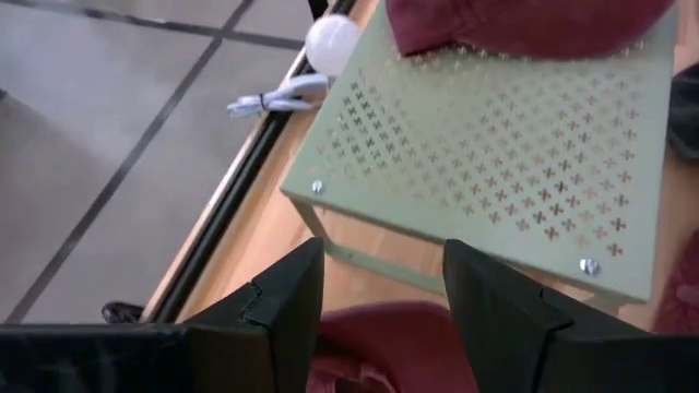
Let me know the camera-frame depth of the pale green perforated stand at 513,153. Roughly 23.0 centimeters from the viewpoint.
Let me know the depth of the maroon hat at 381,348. Roughly 30.9 centimeters from the viewpoint.
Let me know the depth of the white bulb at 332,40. Roughly 33.4 centimeters from the viewpoint.
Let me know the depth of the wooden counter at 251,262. Roughly 39.7 centimeters from the viewpoint.
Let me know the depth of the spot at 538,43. Roughly 25.6 centimeters from the viewpoint.
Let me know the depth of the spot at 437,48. Roughly 28.1 centimeters from the viewpoint.
